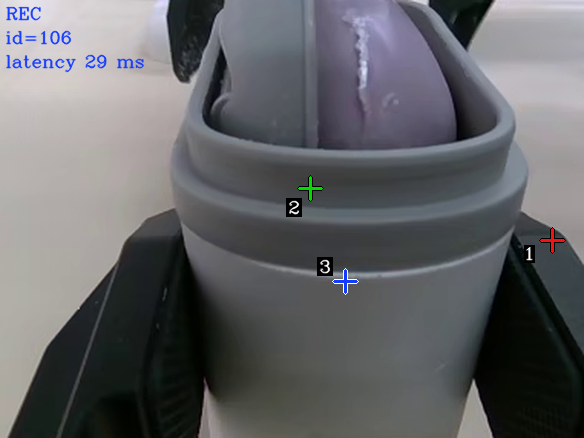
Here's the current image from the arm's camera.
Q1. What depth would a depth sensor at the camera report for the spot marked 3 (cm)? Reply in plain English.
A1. About 6.5 cm from the camera.

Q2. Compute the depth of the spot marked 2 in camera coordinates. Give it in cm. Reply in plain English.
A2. That's 6.1 cm.

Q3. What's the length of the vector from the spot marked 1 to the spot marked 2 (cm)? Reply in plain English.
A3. About 3.5 cm.

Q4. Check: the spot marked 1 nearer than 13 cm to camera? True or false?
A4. True.

